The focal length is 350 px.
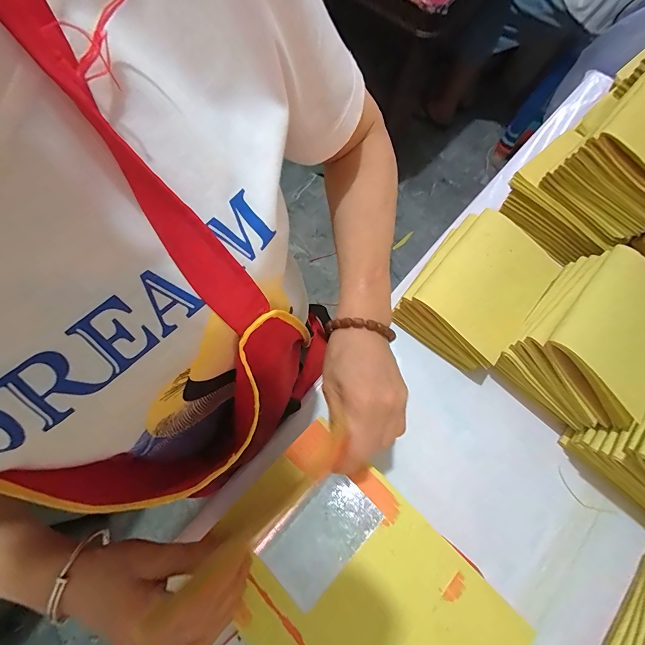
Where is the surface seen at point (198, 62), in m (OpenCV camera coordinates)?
(-0.057, -0.119, 0.160)

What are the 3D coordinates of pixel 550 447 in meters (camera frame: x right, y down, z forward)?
(0.264, 0.144, 0.405)

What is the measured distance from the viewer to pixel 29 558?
241 millimetres

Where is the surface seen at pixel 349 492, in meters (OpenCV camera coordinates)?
(0.023, 0.145, 0.299)

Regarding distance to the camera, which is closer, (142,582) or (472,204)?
(142,582)

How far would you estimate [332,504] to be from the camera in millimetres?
296

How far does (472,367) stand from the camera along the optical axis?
41.0cm

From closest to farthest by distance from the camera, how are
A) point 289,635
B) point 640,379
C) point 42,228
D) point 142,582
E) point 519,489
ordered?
point 42,228 < point 142,582 < point 289,635 < point 519,489 < point 640,379

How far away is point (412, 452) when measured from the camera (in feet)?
1.45

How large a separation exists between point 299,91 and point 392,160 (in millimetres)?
138

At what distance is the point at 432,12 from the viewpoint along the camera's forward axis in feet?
3.01

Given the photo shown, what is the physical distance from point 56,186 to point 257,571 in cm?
28.8

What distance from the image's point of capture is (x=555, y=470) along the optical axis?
397 mm

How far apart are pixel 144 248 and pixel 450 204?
164.4cm

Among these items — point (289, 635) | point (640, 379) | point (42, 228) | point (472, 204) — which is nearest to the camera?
point (42, 228)

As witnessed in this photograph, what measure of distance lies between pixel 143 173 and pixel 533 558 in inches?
19.52

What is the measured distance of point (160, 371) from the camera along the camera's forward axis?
0.17 metres

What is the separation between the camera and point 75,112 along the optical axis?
130 millimetres

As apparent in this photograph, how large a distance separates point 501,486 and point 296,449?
0.26m

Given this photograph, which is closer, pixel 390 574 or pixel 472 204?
pixel 390 574

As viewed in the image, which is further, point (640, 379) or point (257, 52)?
point (640, 379)

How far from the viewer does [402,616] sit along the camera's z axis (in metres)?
0.27

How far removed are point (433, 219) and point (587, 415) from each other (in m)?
1.34
